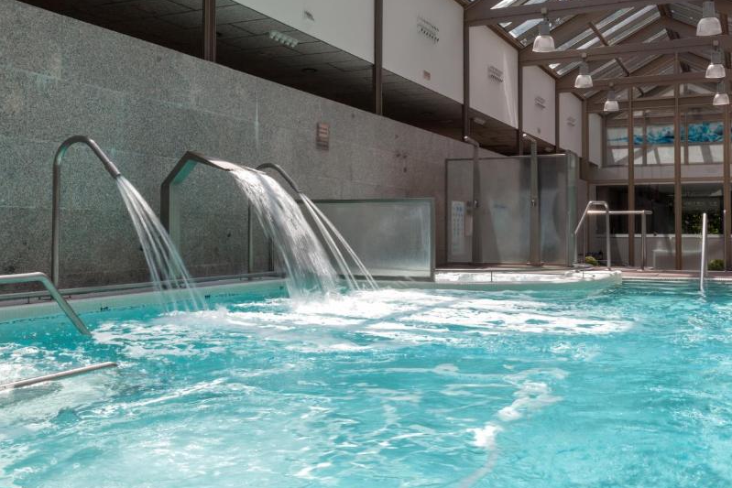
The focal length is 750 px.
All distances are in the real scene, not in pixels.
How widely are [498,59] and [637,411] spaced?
12.3m

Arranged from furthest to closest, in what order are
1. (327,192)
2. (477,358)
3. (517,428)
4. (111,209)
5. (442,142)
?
(442,142) → (327,192) → (111,209) → (477,358) → (517,428)

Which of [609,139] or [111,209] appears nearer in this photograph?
[111,209]

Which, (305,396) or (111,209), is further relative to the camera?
(111,209)

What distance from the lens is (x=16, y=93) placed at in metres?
5.27

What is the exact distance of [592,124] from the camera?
20.0 meters

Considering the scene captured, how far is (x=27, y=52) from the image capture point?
17.5 feet

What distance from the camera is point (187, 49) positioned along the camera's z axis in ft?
33.2

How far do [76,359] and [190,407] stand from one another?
1198mm

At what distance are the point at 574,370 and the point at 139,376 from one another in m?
2.03

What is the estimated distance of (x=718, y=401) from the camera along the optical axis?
117 inches

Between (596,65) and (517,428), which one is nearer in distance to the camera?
(517,428)

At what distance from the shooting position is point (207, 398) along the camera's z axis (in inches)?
119

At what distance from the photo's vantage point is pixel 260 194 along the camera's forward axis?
19.7 feet

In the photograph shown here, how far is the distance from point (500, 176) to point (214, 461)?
9.34 meters

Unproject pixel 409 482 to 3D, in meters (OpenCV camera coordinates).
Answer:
(0.12, 0.66, 2.07)

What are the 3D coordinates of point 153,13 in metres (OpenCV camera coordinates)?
(-2.31, -2.51, 8.13)

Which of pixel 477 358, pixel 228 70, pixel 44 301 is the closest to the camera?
pixel 477 358

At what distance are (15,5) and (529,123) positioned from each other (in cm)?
1206

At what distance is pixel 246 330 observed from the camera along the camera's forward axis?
4.86 m

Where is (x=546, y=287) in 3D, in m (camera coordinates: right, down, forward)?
(1.89, 0.45, 7.74)

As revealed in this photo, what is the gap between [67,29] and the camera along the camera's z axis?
5.65 metres

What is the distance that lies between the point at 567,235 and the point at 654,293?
2.50 metres
